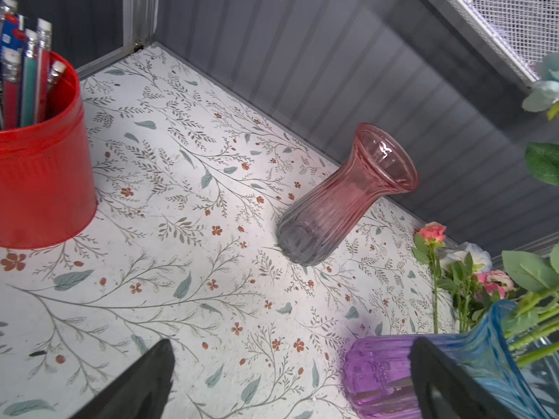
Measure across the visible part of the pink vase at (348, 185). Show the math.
Physical size ≈ 22.3 cm
Endpoints: (278, 241), (400, 146)
Apparent size = √((400 − 278)² + (241 − 146)²) = 155 px
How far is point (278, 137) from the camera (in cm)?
56.9
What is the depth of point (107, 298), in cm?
26.1
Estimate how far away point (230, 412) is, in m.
0.264
